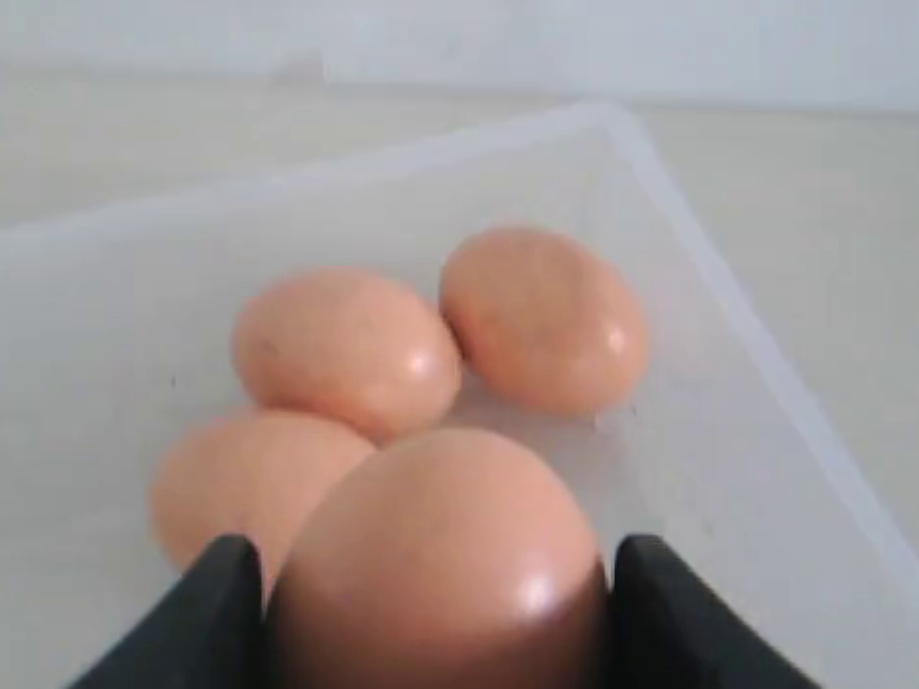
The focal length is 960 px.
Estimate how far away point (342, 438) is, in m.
0.217
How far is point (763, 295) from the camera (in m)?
0.282
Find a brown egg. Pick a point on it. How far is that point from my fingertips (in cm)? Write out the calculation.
Where the fingertips would meet: pixel (439, 607), depth ≈ 12.0 cm
Brown egg: pixel (439, 604), depth ≈ 10.3 cm
Ahead = object depth − fingertip depth = 10.3 − 12.0 = -1.7 cm
Right of the fingertips ≈ 0.0 cm
Down from the fingertips ≈ -0.5 cm
Straight-line distance = √(ahead² + right² + down²) = √((-1.7)² + 0.0² + (-0.5)²) = 1.8 cm
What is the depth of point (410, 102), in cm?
35.8
